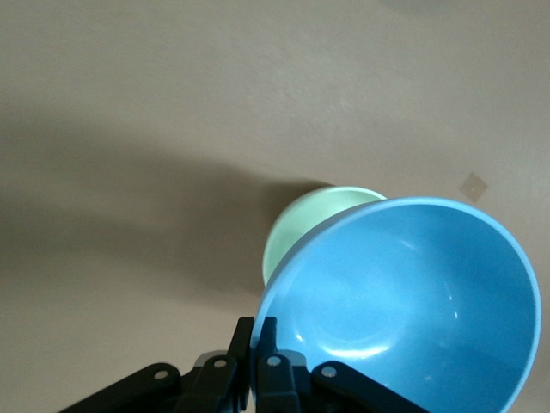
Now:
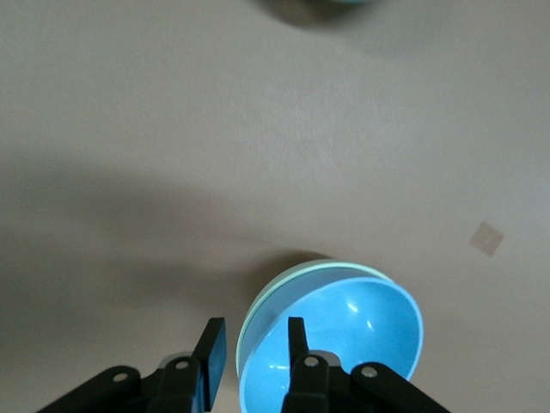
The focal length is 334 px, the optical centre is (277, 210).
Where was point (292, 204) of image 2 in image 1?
[313, 142]
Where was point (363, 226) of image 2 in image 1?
[371, 167]
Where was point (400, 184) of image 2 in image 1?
[407, 132]
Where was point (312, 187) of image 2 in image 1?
[332, 128]
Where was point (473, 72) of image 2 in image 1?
[482, 35]
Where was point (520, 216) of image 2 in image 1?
[503, 169]
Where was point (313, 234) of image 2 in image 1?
[328, 170]
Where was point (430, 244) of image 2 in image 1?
[426, 188]
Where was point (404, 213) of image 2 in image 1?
[407, 158]
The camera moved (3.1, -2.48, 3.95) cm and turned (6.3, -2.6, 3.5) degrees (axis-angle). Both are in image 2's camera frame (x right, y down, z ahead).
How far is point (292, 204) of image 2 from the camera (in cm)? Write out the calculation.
Match in image 1: (313, 142)
Lens distortion: small
Corrected for the turn = (313, 142) rotated by (-6.3, 2.6, -3.5) degrees = (325, 177)
Shift in x = 325 - 292 = 33 px
Pixels from centre = 325 - 277 = 48 px
Depth = (focal length * move right - pixels from centre * move ahead) / shift = (334 * 3.1 - 48 * 3.95) / 33 = (1035.4 - 189.6) / 33 = 845.8 / 33 = 25.6 cm
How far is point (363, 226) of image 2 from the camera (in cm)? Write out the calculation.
Match in image 1: (371, 167)
Lens distortion: small
Corrected for the turn = (371, 167) rotated by (-6.3, 2.6, -3.5) degrees = (385, 197)
Shift in y = 197 - 226 = -29 px
Pixels from centre = 197 - 210 = -13 px
Depth = (focal length * move down - pixels from centre * move ahead) / shift = (334 * (-2.48) - (-13) * 3.95) / (-29) = (-828.32 - (-51.35)) / (-29) = -776.97 / (-29) = 26.8 cm
